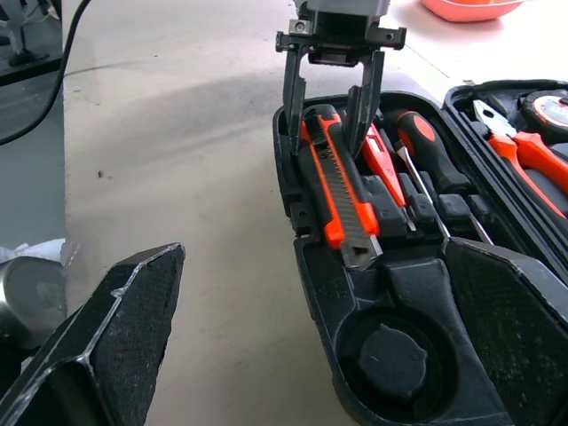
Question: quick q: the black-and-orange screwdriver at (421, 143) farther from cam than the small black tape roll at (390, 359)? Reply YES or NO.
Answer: YES

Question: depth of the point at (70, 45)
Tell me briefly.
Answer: Approximately 37.2 cm.

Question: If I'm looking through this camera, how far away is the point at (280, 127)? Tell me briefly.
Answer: Close to 26.0 cm.

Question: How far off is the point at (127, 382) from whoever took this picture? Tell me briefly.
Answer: About 6.5 cm.

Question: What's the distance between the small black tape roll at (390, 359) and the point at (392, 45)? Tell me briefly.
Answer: It's about 18.8 cm.

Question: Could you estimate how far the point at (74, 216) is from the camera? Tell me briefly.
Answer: Depth: 24.2 cm.

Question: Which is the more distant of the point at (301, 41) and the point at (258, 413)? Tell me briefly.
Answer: Probably the point at (301, 41).

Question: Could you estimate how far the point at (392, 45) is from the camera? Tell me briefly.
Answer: Around 22.3 cm.

